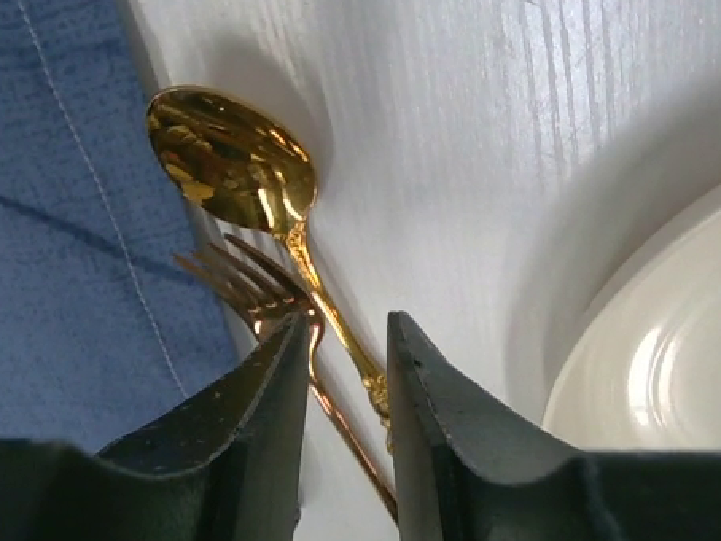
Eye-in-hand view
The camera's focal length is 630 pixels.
d(the surface at (x=255, y=505), the surface at (x=70, y=78)) - 118 mm
the surface at (x=613, y=62) distance from lens - 143 mm
depth at the surface at (x=475, y=209) - 168 mm
camera range to the surface at (x=64, y=320) - 193 mm
the surface at (x=255, y=505) observed depth - 75 mm
